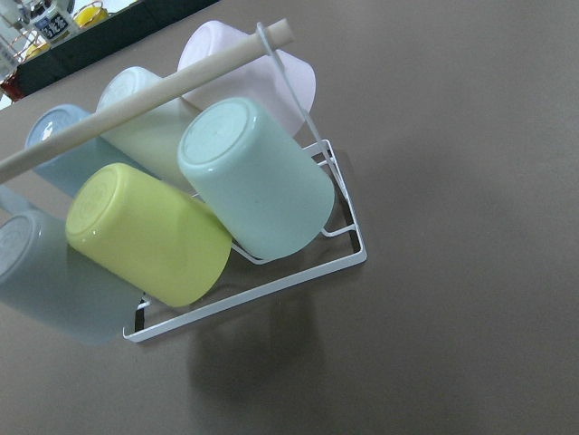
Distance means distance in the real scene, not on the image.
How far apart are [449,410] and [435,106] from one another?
261mm

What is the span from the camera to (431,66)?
0.419 m

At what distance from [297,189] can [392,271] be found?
0.402 feet

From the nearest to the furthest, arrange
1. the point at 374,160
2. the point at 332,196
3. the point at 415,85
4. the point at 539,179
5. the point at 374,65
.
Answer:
1. the point at 332,196
2. the point at 539,179
3. the point at 374,160
4. the point at 415,85
5. the point at 374,65

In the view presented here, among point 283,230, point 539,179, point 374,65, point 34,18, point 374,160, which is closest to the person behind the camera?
point 283,230

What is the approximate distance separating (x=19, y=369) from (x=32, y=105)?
494 millimetres

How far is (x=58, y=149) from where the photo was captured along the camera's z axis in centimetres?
27.3

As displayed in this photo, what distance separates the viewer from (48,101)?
707 mm

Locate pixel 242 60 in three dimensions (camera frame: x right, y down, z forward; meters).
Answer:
(-0.027, -0.092, 0.244)

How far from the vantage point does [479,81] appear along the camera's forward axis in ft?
1.271

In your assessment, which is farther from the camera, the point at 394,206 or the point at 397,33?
the point at 397,33

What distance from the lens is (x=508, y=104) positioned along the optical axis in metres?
0.362

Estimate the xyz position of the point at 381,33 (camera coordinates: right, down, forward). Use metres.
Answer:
(0.103, -0.209, 0.474)

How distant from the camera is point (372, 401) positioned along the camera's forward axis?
0.283 metres

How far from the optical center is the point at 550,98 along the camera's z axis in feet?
1.149

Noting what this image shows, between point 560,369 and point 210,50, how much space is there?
295 millimetres

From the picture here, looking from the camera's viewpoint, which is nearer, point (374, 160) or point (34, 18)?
point (374, 160)

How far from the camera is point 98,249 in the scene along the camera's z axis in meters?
0.239

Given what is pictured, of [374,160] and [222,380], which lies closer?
[222,380]

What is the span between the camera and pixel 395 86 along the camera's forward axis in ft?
1.392

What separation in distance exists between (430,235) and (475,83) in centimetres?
16.2

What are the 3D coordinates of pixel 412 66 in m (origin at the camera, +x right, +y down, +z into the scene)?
(0.125, -0.156, 0.430)

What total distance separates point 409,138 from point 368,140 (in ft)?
0.125
